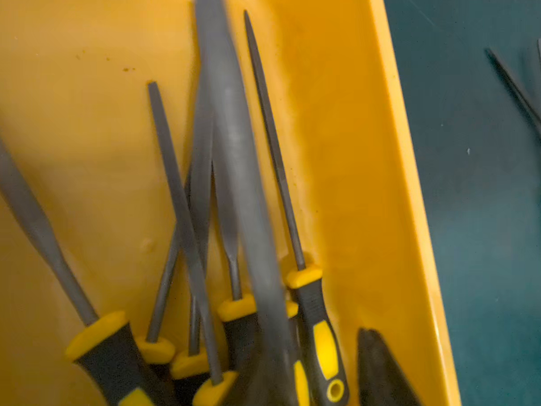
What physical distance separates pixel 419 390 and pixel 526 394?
18.0cm

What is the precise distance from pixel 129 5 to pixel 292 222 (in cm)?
10.4

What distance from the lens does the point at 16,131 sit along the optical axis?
0.374 ft

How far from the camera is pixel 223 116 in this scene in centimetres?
11.4

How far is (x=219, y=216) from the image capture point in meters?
0.125

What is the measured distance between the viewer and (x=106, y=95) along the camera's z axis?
0.398ft

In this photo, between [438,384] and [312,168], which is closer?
[438,384]

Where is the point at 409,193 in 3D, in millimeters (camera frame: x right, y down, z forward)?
(42, -3, 85)

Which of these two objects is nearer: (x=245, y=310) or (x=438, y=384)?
(x=438, y=384)

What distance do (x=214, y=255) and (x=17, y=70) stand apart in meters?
0.088

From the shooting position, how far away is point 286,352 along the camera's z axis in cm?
9.7

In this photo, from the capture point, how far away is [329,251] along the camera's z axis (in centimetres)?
13.4

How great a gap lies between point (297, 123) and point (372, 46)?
57mm

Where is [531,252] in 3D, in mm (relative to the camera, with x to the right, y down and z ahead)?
(200, 36, 202)

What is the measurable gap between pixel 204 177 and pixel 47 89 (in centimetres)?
5.8

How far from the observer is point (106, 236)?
121mm

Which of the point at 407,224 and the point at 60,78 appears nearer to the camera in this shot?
the point at 407,224

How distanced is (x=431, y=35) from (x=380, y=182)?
14.5cm

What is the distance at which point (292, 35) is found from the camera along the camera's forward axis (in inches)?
4.93

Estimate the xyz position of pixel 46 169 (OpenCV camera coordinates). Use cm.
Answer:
(-7.4, -1.1, 11.6)

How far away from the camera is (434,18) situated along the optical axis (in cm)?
17.8
